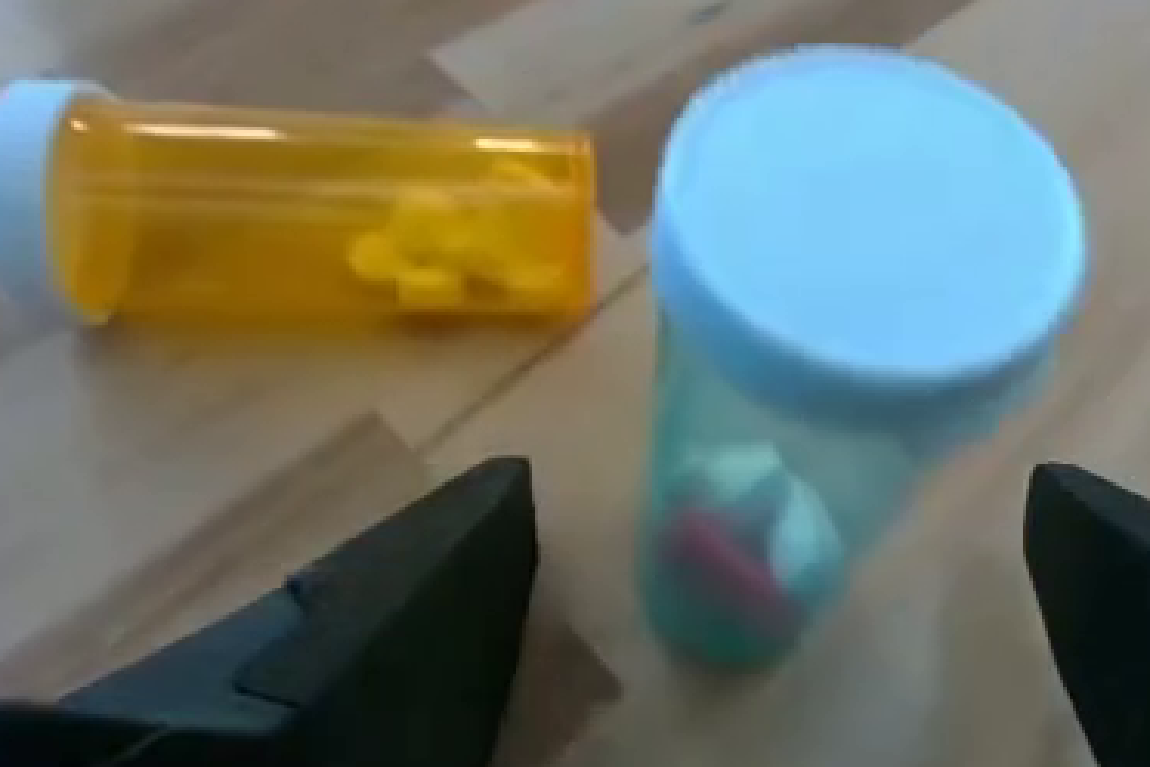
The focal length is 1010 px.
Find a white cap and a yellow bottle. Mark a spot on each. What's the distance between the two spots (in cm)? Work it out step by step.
White cap: pixel (32, 106), depth ≈ 10.3 cm
Yellow bottle: pixel (177, 214), depth ≈ 10.5 cm
Difference across the image ≈ 1.8 cm
Depth difference = 10.5 - 10.3 = 0.2 cm
Distance = √(difference across the image² + depth difference²) = √(1.8² + 0.2²) = 1.8 cm
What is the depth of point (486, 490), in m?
0.095
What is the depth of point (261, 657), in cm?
6.4
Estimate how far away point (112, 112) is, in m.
0.105
